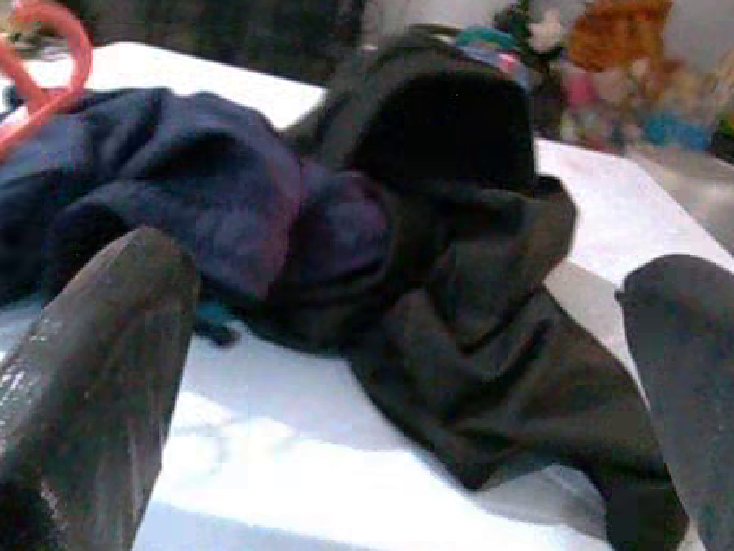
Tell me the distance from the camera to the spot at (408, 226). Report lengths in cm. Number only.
33.8
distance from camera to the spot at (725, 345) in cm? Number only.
7.6
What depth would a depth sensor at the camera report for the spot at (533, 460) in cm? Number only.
31.3
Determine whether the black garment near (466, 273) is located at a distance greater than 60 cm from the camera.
no
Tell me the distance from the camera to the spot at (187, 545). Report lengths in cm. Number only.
26.3
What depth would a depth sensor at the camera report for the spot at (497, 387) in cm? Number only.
29.3
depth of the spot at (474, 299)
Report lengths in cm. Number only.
31.6
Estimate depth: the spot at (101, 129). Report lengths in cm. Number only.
31.6
